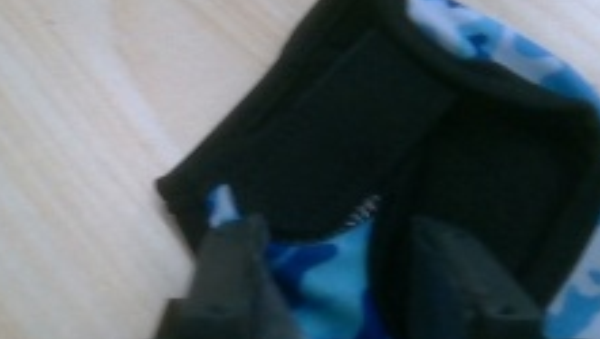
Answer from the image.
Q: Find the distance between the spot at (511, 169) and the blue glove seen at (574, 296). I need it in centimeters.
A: 2.5 cm
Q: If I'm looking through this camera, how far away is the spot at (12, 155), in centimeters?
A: 12.5 cm
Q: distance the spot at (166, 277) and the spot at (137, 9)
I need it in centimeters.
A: 7.0 cm
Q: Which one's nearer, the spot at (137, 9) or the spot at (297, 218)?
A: the spot at (297, 218)
